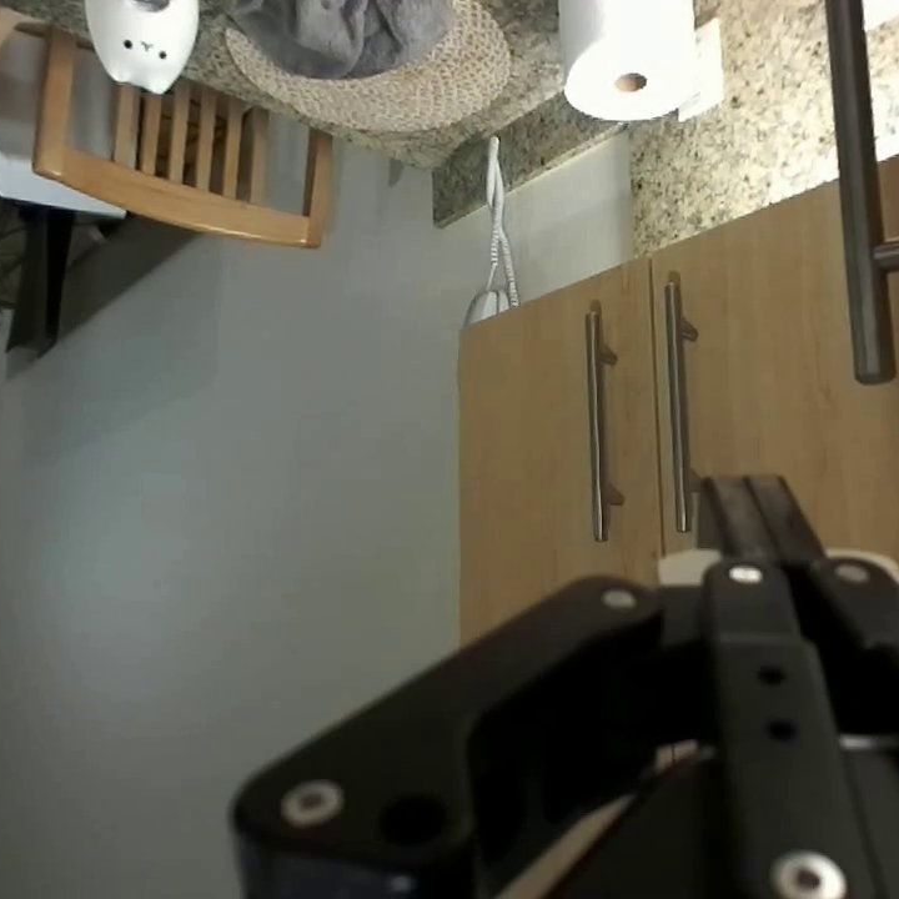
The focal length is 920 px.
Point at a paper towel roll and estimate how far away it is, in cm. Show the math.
Location: (627, 39)
Edges: (566, 60), (694, 60)
Size in the image = 694 - 566 = 128 px
Physical size ≈ 14.1 cm
Depth = focal length * physical size / size in the image = 920 * 14.1 / 128 = 101.3 cm
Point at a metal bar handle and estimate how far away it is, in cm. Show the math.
Location: (677, 329)
Edges: (678, 276), (690, 531)
Size in the image = sqrt((690 - 678)^2 + (531 - 276)^2) = 255 px
Physical size ≈ 22.0 cm
Depth = focal length * physical size / size in the image = 920 * 22.0 / 255 = 79.4 cm
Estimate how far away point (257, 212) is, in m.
1.62
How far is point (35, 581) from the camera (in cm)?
313.5
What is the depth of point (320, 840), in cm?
8.1
